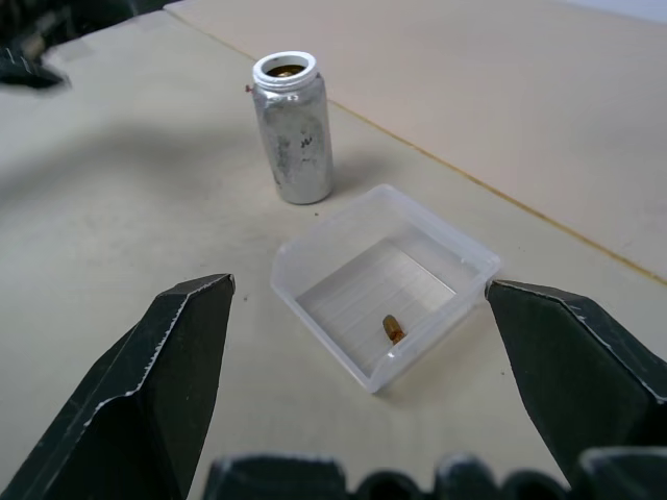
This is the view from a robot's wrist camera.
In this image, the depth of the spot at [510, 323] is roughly 9.4 cm.
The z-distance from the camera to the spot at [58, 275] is 31.3 cm.
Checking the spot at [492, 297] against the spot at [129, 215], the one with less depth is the spot at [492, 297].
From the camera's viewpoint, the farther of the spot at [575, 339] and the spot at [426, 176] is the spot at [426, 176].
